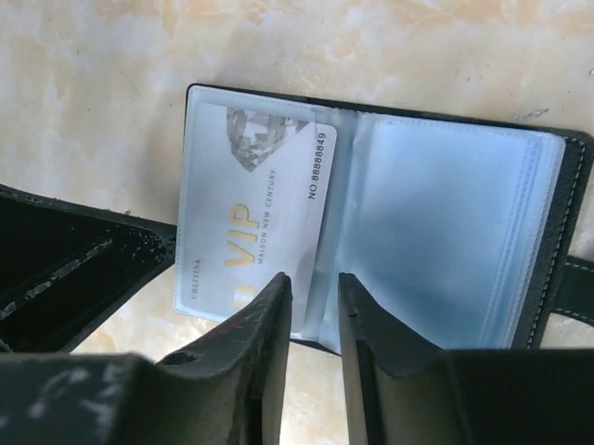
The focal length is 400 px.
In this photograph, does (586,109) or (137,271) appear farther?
(137,271)

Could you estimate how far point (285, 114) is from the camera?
0.497 ft

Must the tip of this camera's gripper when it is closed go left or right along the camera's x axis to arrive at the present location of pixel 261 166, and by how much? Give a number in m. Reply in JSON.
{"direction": "left", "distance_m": 0.021}

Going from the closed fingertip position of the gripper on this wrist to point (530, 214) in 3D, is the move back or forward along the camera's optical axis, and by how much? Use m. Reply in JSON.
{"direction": "back", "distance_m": 0.034}

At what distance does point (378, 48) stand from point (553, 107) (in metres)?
0.065

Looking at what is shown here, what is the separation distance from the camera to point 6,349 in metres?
0.130

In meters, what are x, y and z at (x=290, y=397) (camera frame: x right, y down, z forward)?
(-0.003, 0.082, 0.188)

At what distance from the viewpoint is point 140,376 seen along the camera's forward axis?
0.118 ft

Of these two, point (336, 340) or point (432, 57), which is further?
point (336, 340)

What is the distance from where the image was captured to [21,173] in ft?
0.788

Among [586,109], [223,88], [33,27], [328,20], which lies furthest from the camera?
[33,27]

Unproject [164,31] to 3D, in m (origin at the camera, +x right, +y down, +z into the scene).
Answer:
(-0.060, -0.087, 0.187)

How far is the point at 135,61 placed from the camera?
19.6 centimetres

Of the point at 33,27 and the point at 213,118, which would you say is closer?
the point at 213,118

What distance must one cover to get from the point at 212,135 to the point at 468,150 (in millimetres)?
99

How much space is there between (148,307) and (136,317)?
11 mm

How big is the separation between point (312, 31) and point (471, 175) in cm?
8.6

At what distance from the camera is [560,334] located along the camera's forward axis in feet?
0.450

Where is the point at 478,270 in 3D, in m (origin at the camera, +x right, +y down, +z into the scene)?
(0.059, 0.015, 0.125)

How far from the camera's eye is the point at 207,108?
0.543 feet

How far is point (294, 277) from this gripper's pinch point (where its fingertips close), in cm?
1.6

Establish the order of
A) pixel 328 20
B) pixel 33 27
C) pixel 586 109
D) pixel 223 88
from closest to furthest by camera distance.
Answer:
pixel 586 109
pixel 328 20
pixel 223 88
pixel 33 27

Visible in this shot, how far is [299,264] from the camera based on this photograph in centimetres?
16.1

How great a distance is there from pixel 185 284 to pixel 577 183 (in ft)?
0.524

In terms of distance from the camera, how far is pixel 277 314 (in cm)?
11.1

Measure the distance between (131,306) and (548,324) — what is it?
0.198m

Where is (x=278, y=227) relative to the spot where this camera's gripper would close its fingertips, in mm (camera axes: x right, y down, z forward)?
(-14, -19, 13)
